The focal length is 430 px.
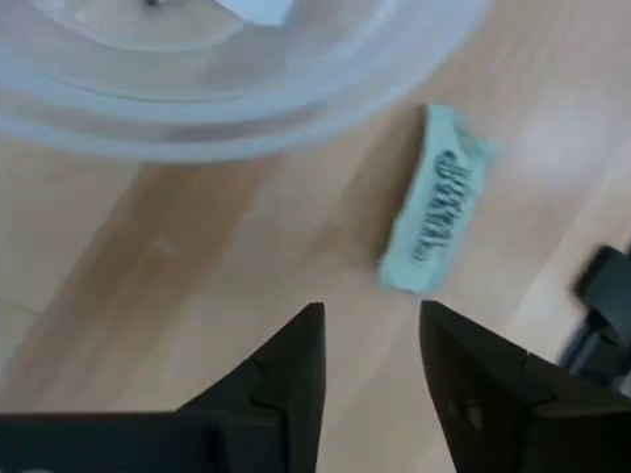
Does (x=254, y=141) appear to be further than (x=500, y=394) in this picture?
Yes

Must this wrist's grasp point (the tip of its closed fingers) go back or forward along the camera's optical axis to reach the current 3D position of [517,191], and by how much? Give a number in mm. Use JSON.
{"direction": "forward", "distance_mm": 38}

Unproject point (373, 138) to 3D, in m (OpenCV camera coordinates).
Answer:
(0.016, -0.027, 0.119)

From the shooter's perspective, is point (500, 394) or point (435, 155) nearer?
point (500, 394)

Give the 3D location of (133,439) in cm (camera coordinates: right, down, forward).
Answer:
(-1.5, 1.7, 3.6)

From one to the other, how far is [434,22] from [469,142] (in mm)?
37

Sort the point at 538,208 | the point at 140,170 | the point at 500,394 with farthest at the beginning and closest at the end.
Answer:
the point at 538,208 → the point at 140,170 → the point at 500,394

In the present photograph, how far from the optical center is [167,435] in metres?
0.035

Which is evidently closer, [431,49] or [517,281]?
[431,49]

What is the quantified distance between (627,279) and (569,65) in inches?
3.82

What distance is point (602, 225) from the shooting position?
0.171 meters

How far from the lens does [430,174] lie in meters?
0.125

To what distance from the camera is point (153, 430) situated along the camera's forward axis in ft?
0.116

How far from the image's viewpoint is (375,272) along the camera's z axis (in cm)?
13.1

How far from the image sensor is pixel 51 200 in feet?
0.299

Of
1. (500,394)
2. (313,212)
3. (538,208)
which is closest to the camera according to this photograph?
(500,394)

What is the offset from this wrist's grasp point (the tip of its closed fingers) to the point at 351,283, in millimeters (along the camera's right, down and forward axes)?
(-3, -6, 19)

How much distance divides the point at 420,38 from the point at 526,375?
9.2cm

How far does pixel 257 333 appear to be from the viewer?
120 mm

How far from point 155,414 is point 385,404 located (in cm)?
12.5

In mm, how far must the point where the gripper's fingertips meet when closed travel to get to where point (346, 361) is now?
33

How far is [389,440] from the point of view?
153 millimetres

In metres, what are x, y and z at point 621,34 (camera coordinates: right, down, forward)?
(0.110, -0.072, 0.148)

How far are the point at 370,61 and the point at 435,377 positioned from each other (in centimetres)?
8.1

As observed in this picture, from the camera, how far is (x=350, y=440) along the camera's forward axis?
145mm

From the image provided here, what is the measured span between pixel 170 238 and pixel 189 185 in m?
0.014

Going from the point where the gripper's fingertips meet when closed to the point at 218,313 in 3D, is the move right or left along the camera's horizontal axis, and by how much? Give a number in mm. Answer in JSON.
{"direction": "left", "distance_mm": 40}
